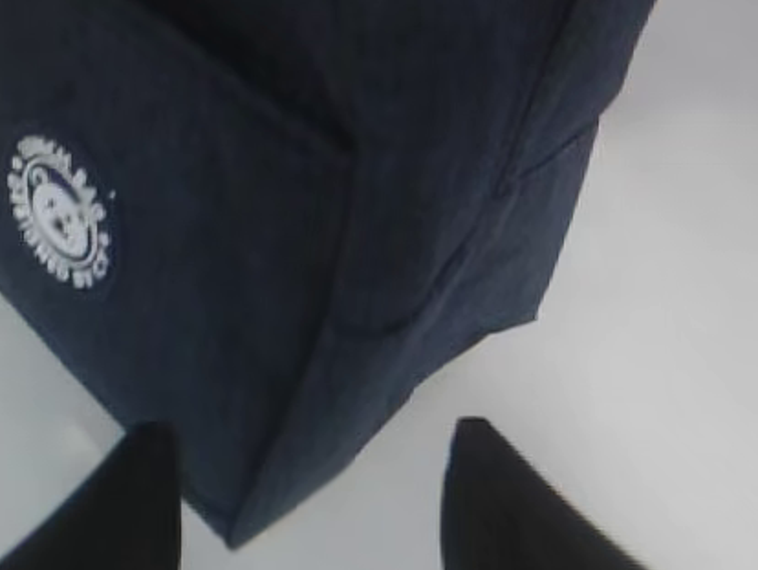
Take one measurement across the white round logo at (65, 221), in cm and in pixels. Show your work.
Actual span ≈ 3.0 cm
Edges: (17, 148), (103, 278)
Span in pixels = √((103 − 17)² + (278 − 148)²) = 156 px
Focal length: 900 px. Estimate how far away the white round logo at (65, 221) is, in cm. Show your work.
Distance from the camera = focal length × actual span ÷ span in pixels = 900 × 3.0 ÷ 156 = 17.3 cm
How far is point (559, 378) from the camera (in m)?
0.259
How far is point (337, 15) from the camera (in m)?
0.107
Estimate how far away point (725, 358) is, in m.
0.270
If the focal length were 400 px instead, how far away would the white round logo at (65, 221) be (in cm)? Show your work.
Distance from the camera = focal length × actual span ÷ span in pixels = 400 × 3.0 ÷ 156 = 7.7 cm
